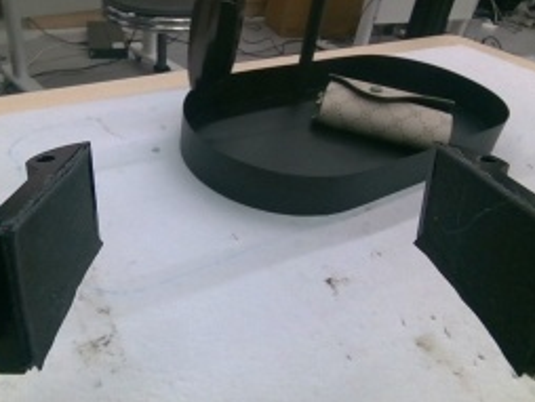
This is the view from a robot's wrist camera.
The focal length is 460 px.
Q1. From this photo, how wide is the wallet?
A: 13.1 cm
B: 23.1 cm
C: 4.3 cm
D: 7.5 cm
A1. C

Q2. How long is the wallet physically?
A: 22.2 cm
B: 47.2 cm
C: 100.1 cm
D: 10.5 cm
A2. D

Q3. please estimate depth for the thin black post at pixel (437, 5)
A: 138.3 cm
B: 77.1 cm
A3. A

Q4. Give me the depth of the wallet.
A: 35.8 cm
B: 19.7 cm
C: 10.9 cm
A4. A

